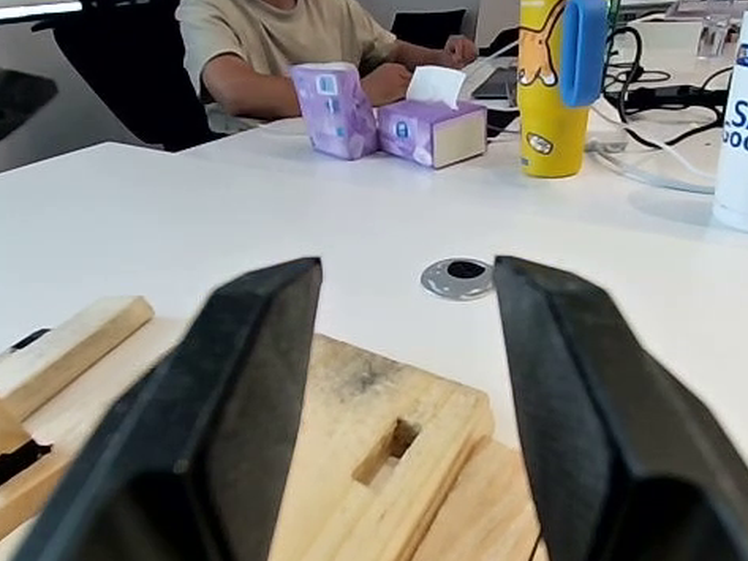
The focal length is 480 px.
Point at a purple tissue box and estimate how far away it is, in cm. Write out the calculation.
Location: (339, 112)
Edge pixels: (323, 65), (352, 158)
Size in the image = √((352 − 323)² + (158 − 65)²) = 97 px
Real size ≈ 12.3 cm
Depth = focal length × real size ÷ size in the image = 480 × 12.3 ÷ 97 = 60.9 cm
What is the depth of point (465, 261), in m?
0.376
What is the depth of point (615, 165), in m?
0.542
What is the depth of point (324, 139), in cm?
67.4
